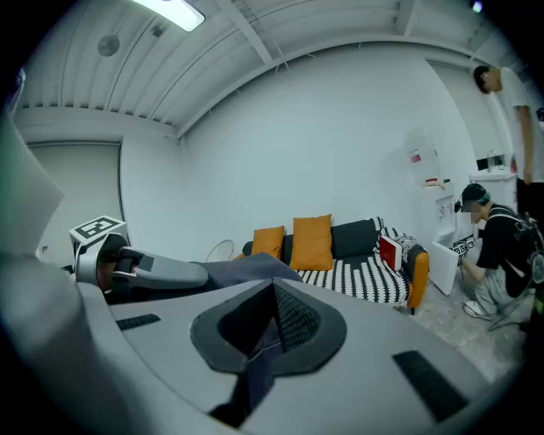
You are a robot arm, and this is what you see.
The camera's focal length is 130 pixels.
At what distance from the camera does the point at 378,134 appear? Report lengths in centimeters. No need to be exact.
~92 cm
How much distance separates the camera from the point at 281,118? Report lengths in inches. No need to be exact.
~50 in
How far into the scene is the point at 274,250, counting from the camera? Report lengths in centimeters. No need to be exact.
~124 cm
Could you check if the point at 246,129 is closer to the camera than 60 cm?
nope
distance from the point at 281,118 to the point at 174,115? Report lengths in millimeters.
~1857 mm
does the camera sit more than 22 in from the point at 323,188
yep
